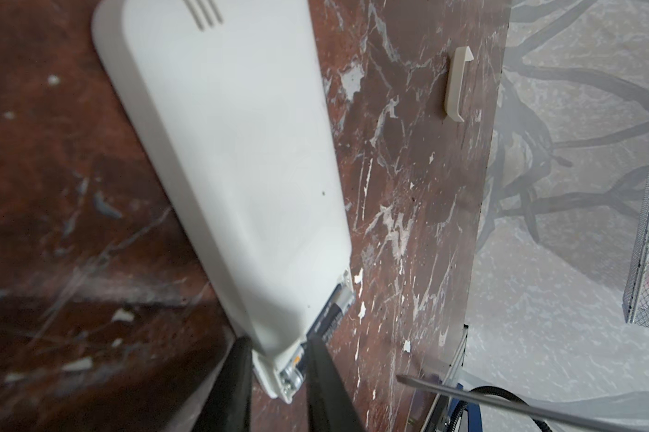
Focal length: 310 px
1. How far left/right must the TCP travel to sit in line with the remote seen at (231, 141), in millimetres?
left 10
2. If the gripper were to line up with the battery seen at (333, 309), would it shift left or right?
right
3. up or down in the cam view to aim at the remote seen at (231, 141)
up
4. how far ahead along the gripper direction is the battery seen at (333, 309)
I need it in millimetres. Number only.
20
